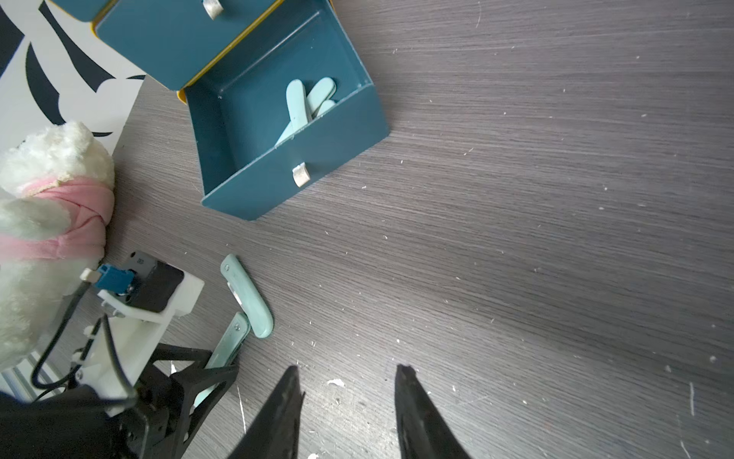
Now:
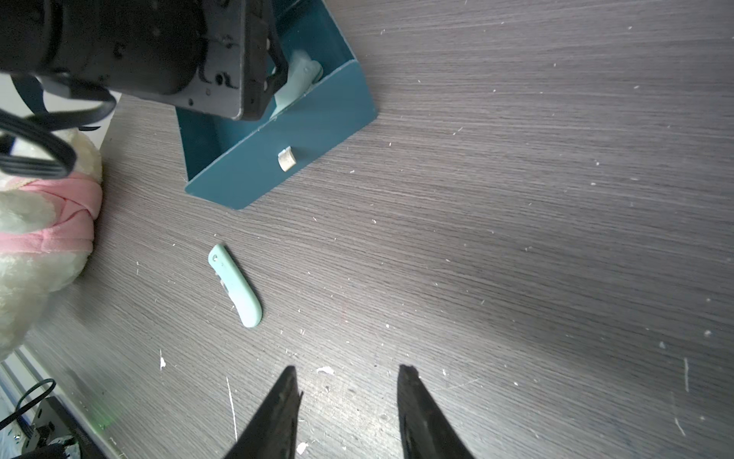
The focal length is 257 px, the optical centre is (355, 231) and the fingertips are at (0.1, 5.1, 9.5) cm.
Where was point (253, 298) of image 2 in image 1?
[264, 308]
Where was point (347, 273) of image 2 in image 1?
[358, 287]
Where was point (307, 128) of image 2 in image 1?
[322, 145]
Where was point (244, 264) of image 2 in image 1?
[256, 274]
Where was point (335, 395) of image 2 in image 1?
[346, 407]
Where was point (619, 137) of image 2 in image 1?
[627, 163]
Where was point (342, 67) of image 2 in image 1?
[359, 91]
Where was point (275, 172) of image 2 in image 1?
[289, 186]
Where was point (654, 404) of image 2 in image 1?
[661, 427]
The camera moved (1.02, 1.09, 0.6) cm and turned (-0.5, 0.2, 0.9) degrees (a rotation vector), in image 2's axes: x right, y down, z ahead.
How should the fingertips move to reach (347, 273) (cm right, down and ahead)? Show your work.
Match in image 1: (358, 287)
Lens distortion: small, but non-square pixels can throw off triangulation
Estimated depth ≈ 23.1 cm
Right of the camera ≈ -0.7 cm
Down from the camera ≈ 3.6 cm
Offset = (right, down, depth) - fingertips = (-0.7, 3.6, 23.1) - (0.1, 5.1, 9.5) = (-0.8, -1.5, 13.6) cm
Between the fingers? no
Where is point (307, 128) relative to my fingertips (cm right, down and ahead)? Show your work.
Match in image 1: (322, 145)
Lens distortion: small, but non-square pixels can throw off triangulation
Estimated depth ≈ 22.7 cm
Right of the camera ≈ -4.2 cm
Down from the camera ≈ -8.5 cm
Offset = (right, down, depth) - fingertips = (-4.2, -8.5, 22.7) - (0.1, 5.1, 9.5) = (-4.3, -13.6, 13.2) cm
Between the fingers? no
